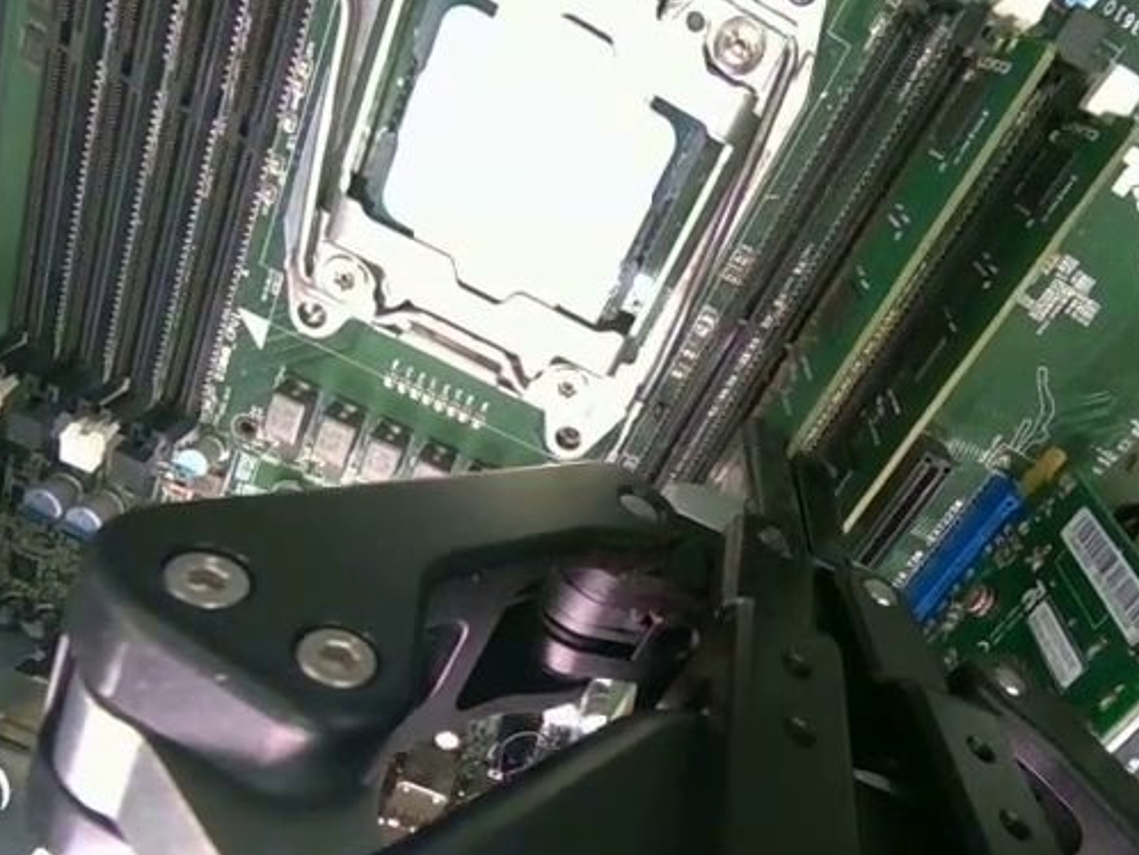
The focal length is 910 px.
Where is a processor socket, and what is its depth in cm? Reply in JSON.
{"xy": [547, 154], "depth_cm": 15.6}
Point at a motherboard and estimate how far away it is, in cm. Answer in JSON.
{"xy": [312, 236], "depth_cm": 16.9}
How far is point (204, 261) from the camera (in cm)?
17.3
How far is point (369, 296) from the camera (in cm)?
17.3
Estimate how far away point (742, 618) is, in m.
0.102
